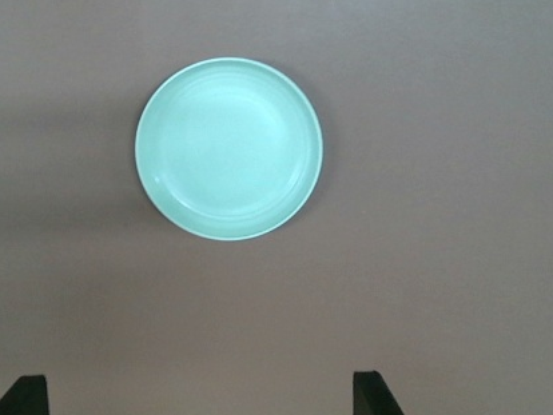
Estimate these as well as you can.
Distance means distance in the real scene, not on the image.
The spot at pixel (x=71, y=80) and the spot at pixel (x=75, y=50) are 3 centimetres apart.
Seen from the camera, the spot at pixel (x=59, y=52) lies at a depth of 52 centimetres.
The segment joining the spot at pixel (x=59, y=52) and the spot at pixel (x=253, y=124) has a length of 22 centimetres.
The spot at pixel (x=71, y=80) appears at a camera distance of 53 centimetres.
